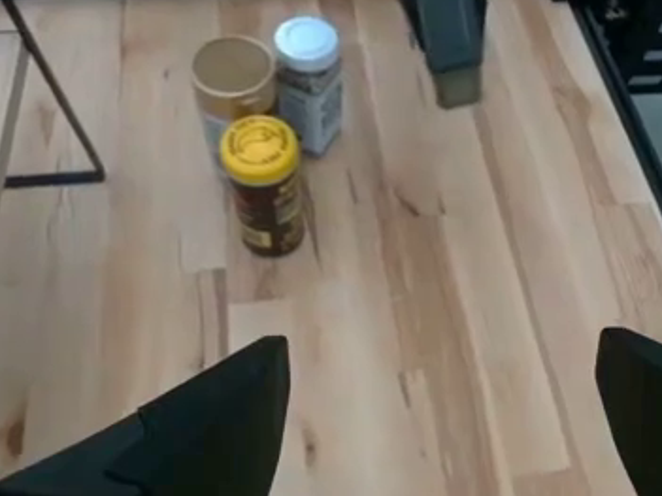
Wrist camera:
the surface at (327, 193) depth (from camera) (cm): 50.6
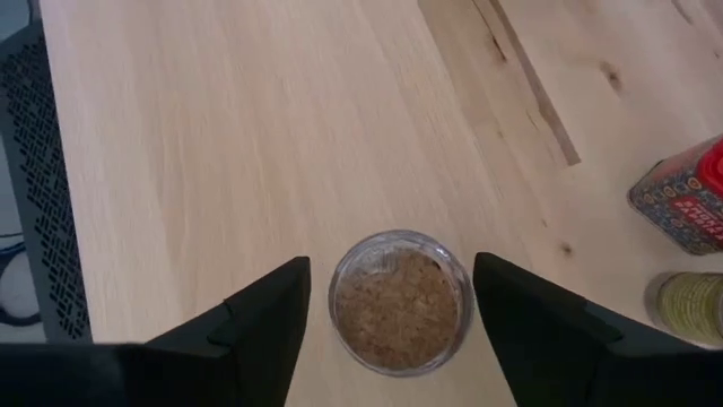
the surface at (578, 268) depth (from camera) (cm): 26.9
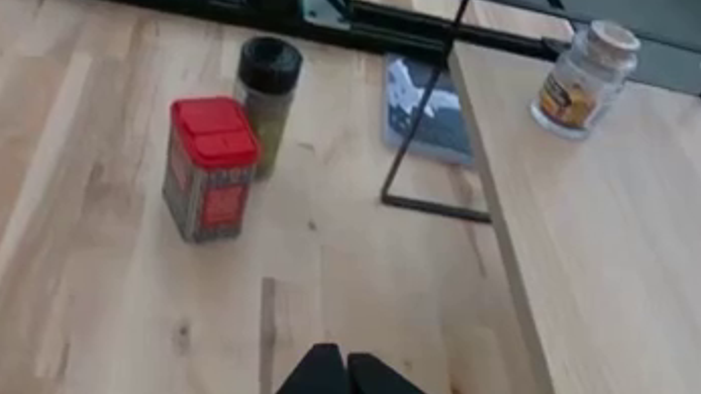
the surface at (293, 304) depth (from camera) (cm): 45.1
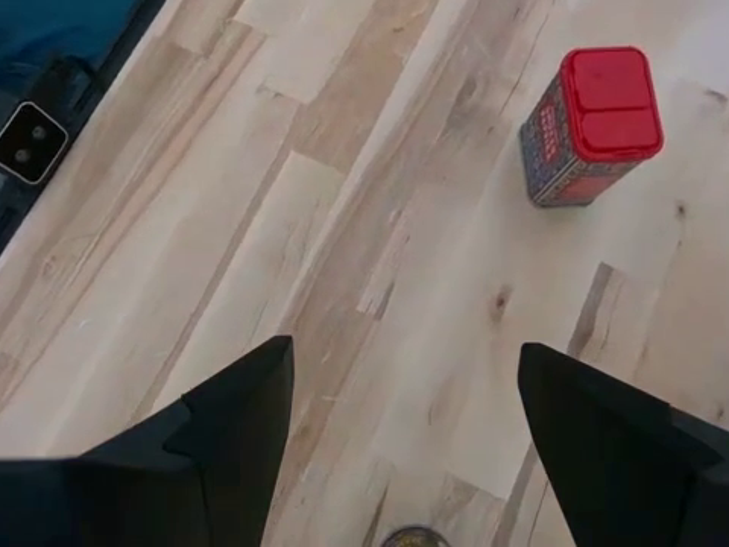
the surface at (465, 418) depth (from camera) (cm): 30.6
